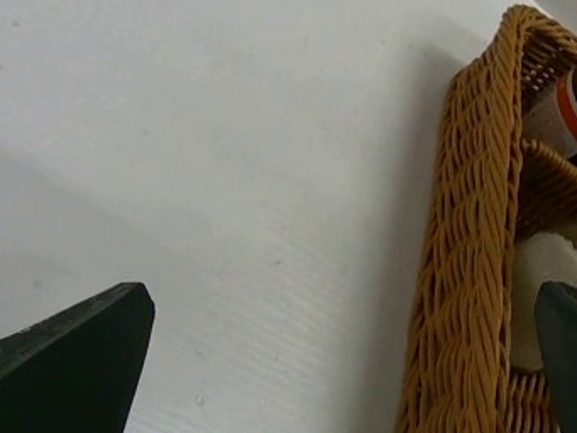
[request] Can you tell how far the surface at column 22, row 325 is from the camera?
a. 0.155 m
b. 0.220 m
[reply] b
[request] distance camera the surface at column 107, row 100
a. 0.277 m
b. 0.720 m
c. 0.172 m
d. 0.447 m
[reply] a
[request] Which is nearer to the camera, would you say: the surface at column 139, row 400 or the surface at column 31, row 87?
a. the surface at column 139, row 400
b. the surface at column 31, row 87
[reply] a
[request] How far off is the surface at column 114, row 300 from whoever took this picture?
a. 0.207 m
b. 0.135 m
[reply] b
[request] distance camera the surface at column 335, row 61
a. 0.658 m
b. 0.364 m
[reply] b
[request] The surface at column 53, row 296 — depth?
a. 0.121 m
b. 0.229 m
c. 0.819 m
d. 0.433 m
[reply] b
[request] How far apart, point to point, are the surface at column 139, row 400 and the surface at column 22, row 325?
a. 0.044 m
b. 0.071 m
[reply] a
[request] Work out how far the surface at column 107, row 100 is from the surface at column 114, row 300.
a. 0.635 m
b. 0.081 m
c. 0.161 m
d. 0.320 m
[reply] c
